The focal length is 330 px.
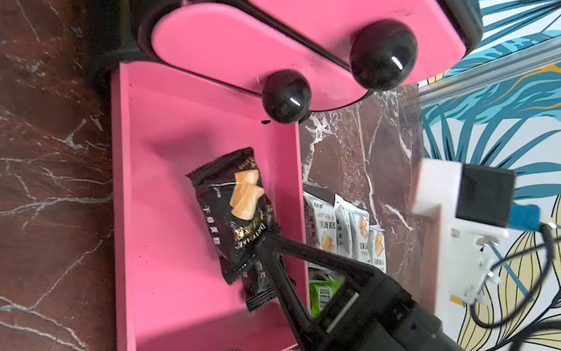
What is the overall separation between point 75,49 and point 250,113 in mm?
143

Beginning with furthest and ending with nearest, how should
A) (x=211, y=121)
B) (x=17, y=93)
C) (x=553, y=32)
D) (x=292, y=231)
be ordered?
(x=553, y=32) > (x=292, y=231) > (x=211, y=121) > (x=17, y=93)

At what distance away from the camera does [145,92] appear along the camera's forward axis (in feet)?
0.71

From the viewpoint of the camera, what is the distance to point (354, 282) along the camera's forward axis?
0.19 metres

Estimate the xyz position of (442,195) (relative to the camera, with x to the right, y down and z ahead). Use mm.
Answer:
(87, 11, 199)

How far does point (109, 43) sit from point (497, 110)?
33.21 inches

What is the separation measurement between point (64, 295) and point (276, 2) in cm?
18.0

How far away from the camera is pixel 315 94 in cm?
25.1

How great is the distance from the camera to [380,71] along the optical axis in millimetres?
172

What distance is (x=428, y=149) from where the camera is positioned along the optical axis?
868mm

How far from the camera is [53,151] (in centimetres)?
17.5

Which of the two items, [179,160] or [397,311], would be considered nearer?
[397,311]

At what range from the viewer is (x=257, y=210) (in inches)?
8.62

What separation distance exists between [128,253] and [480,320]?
0.75 m

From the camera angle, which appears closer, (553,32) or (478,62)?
(553,32)

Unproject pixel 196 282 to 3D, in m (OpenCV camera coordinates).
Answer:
(-0.063, 0.075, 0.230)

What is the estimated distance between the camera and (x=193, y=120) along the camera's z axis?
0.821 ft

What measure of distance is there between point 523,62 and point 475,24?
0.70m

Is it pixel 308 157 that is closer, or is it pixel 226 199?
pixel 226 199

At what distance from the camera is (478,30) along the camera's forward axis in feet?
0.71

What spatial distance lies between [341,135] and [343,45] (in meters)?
0.30

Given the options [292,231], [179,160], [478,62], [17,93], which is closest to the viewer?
[17,93]

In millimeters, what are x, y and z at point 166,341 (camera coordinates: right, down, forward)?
(-78, 105, 203)
